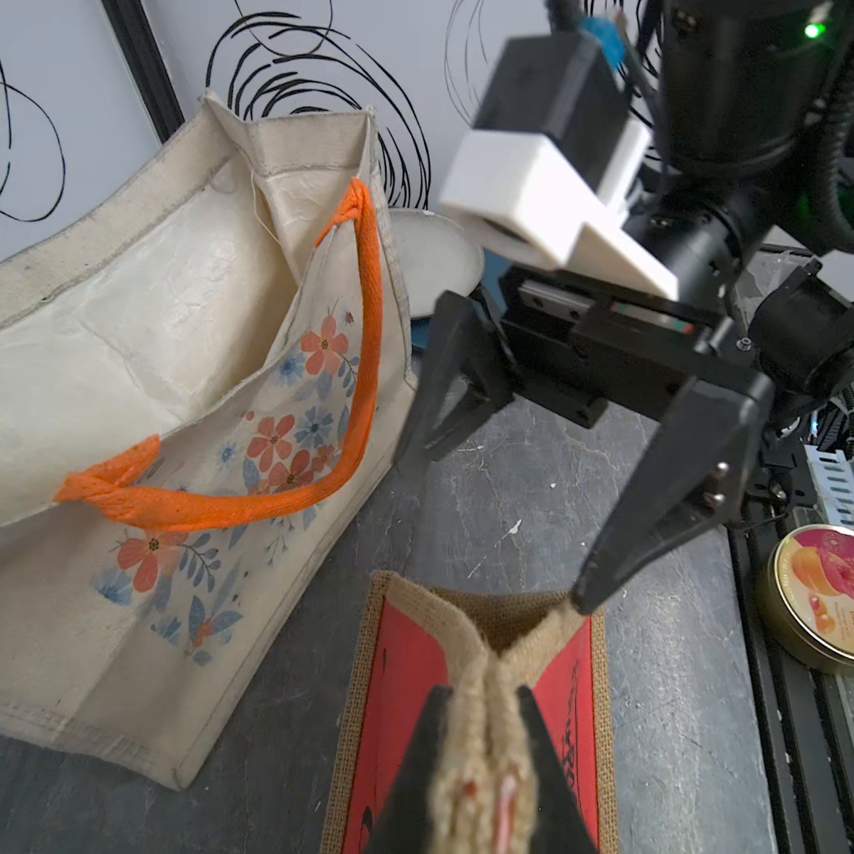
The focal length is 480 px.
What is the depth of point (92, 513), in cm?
21.6
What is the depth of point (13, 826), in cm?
28.8
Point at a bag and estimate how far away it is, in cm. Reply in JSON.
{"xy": [76, 620], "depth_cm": 22.1}
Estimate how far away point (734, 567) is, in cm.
41.5
